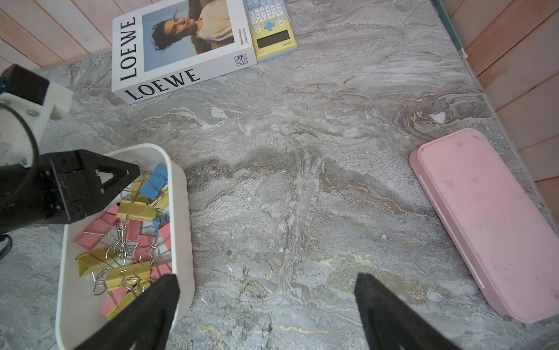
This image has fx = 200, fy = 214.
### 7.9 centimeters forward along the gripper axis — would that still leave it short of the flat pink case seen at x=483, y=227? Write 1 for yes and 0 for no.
1

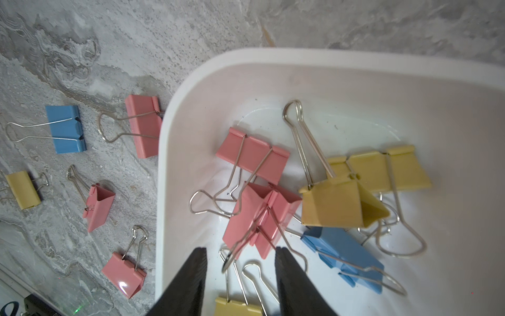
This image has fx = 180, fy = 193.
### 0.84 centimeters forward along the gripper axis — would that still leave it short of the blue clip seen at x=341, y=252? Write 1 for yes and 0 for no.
1

